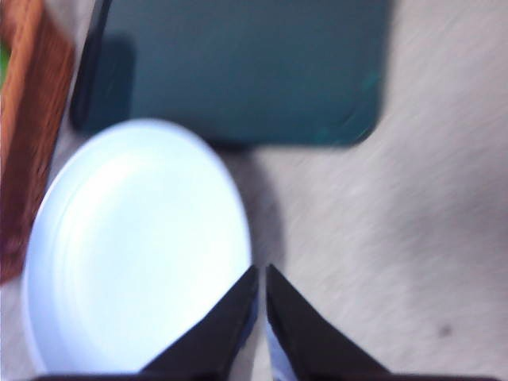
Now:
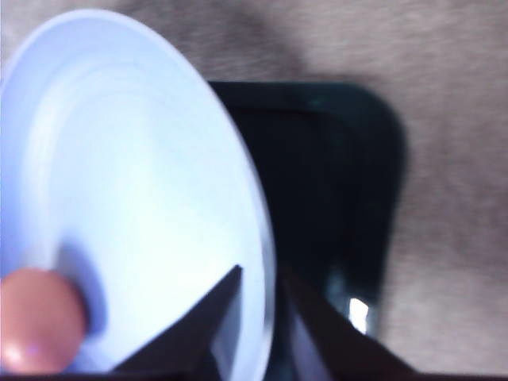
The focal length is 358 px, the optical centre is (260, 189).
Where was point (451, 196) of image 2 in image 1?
out of view
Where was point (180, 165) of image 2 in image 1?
out of view
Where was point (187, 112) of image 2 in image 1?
out of view
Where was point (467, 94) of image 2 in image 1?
out of view
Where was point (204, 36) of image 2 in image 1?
out of view
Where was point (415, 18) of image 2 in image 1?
out of view
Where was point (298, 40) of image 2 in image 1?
out of view
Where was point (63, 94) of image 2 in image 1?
out of view
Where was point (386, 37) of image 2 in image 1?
out of view
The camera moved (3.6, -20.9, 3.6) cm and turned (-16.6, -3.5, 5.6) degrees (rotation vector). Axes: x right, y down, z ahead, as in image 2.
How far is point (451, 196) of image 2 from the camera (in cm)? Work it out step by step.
Same point in image 1: out of view, so can't triangulate
Depth by eye: about 11.1 cm
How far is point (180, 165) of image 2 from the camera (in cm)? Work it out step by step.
Same point in image 1: out of view, so can't triangulate
Depth by eye: about 14.6 cm
